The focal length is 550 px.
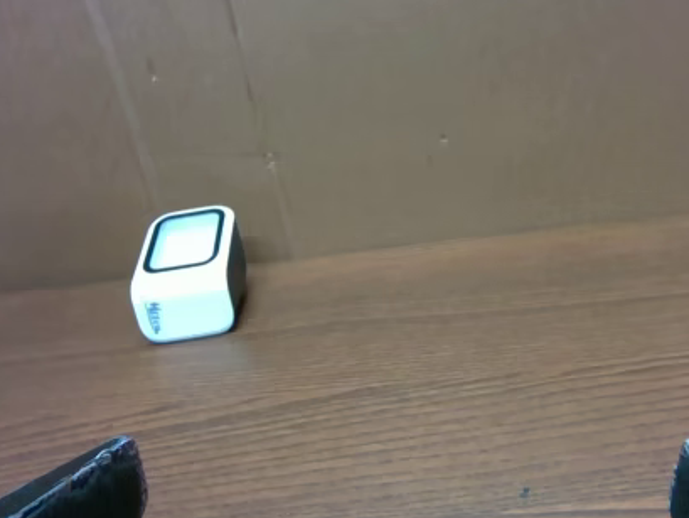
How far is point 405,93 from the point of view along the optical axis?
0.56 metres

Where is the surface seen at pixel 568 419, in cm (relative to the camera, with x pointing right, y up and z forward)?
(14.5, -10.3, 33.7)

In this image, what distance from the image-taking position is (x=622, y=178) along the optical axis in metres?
0.57

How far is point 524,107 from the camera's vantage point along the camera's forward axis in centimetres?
55.3

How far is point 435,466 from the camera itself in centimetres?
32.7

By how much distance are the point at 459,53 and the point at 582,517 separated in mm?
436

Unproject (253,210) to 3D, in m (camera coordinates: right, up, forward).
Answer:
(-0.102, 0.056, 0.645)

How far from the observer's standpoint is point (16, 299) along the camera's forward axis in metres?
0.70

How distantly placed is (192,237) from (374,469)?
31.3cm

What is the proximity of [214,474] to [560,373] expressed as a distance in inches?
9.66

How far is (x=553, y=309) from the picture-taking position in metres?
0.46

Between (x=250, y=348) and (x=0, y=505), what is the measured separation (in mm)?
425

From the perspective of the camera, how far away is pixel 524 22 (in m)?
0.52

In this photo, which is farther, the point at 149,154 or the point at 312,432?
the point at 149,154

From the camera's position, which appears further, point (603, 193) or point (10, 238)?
point (10, 238)

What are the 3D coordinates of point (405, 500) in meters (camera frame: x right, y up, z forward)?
(0.035, -0.139, 0.310)

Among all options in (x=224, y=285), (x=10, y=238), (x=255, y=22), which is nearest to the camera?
(x=224, y=285)

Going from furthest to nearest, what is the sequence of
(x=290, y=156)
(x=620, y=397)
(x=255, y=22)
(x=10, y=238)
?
(x=10, y=238), (x=290, y=156), (x=255, y=22), (x=620, y=397)

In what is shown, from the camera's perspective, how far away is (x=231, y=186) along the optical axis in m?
0.64

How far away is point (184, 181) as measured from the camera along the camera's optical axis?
25.26 inches

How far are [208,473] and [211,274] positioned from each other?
19.6 cm

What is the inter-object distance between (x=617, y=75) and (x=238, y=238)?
419 millimetres
